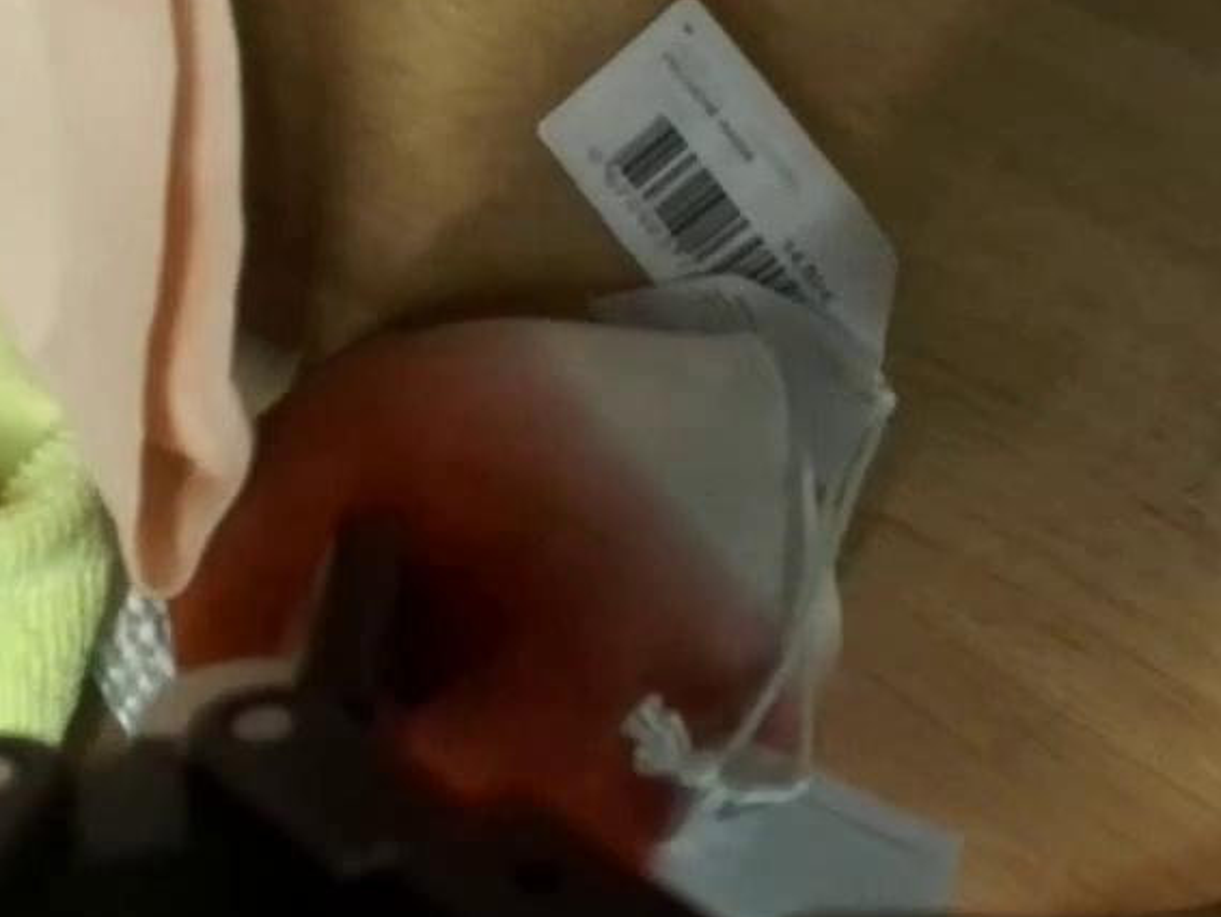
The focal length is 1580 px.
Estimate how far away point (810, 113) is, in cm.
20.2
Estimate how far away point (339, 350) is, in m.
0.218
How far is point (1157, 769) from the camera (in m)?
0.236
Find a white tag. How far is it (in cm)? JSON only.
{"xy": [700, 171], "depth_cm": 19.9}
